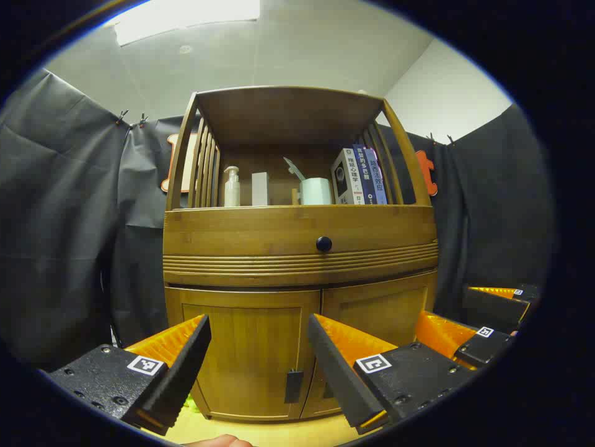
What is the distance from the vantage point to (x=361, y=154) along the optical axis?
576 millimetres

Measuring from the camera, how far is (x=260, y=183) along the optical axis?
1.974 ft

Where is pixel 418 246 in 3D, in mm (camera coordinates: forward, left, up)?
(351, -252, -51)

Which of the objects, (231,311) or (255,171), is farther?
(255,171)

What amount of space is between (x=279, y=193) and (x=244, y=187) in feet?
0.42

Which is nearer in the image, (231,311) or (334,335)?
(334,335)

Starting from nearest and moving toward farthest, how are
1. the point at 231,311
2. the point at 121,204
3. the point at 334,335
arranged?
the point at 334,335 < the point at 231,311 < the point at 121,204

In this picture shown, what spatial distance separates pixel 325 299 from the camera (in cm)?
30.3

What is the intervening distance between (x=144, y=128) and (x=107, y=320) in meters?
0.97

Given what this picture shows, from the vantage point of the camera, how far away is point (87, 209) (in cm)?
35.0

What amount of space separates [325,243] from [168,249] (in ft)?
0.84

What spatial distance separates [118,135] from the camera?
1.615 ft

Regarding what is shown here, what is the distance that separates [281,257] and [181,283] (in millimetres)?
172

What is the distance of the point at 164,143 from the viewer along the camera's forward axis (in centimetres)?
67.8

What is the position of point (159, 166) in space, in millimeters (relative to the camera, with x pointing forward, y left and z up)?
(664, 574, 284)

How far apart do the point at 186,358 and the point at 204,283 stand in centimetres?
22.8

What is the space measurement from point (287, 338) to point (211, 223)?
258mm

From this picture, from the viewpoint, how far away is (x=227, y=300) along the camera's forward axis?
278mm

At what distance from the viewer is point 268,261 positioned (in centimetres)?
30.0

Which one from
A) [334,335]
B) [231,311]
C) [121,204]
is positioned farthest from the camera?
[121,204]

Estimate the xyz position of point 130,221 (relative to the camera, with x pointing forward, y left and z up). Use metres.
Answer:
(0.549, 0.617, 0.009)

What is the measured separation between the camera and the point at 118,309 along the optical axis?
1.347 feet
